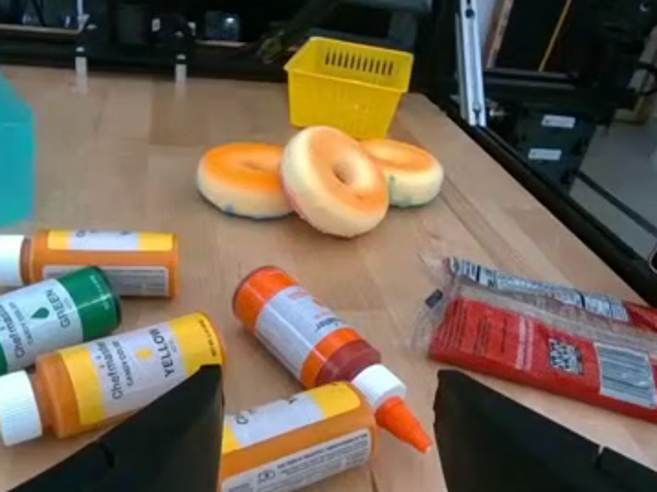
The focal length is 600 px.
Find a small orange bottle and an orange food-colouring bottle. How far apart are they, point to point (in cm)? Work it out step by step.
Small orange bottle: at (96, 379), depth ≈ 24.2 cm
Orange food-colouring bottle: at (138, 256), depth ≈ 32.0 cm
Offset in the image plane ≈ 5.5 cm
Depth offset = 32.0 − 24.2 = 7.8 cm
Straight-line distance = √(offset in the image plane² + depth offset²) = √(5.5² + 7.8²) = 9.5 cm
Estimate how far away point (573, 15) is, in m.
0.802
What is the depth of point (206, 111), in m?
0.596
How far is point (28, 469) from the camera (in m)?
0.235
